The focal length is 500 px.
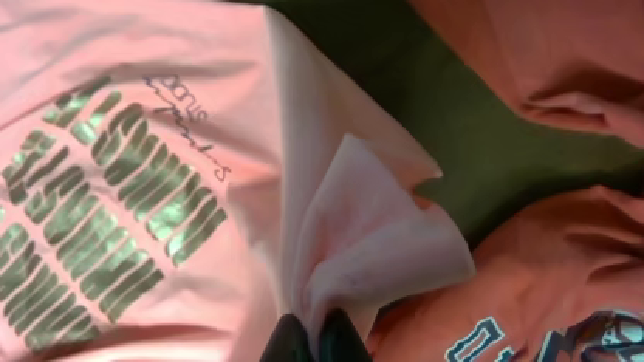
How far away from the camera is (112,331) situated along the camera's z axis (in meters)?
0.38

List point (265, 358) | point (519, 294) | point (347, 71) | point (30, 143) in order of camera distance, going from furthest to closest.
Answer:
point (30, 143) > point (347, 71) > point (519, 294) > point (265, 358)

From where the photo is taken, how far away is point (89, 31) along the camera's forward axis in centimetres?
38.4

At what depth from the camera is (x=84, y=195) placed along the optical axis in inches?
15.06

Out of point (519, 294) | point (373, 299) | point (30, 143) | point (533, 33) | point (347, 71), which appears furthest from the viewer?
point (30, 143)

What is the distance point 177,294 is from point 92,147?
0.426ft

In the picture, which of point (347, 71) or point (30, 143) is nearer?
point (347, 71)

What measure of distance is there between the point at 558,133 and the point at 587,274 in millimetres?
94

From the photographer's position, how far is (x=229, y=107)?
354 mm

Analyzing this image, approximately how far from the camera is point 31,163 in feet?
1.29

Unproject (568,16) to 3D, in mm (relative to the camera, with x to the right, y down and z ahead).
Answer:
(147, -99, 299)

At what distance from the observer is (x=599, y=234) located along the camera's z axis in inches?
10.76

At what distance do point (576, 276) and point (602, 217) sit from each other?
0.149 feet

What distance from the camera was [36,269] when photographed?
1.314ft

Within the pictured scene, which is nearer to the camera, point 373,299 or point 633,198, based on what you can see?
point 373,299

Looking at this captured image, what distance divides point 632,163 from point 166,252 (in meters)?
0.32

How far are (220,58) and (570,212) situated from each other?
0.25 meters

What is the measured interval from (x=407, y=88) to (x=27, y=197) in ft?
1.01

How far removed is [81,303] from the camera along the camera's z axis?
39.2cm

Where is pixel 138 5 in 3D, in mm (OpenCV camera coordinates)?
(-140, -134, 375)

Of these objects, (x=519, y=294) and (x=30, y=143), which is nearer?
(x=519, y=294)

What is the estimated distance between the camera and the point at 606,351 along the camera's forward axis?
286mm

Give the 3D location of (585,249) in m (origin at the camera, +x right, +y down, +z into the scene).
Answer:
(0.138, 0.036, 0.265)
